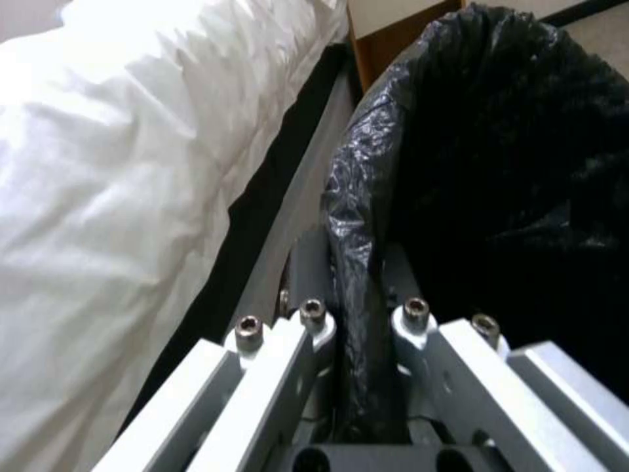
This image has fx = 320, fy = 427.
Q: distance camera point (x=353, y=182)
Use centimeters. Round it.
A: 11 centimeters.
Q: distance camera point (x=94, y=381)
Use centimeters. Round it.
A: 27 centimeters.
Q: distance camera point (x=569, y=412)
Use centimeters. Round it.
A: 7 centimeters.
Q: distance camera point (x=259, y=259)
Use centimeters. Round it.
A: 62 centimeters.
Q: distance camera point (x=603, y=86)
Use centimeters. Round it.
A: 16 centimeters.
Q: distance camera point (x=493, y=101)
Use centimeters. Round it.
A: 16 centimeters.
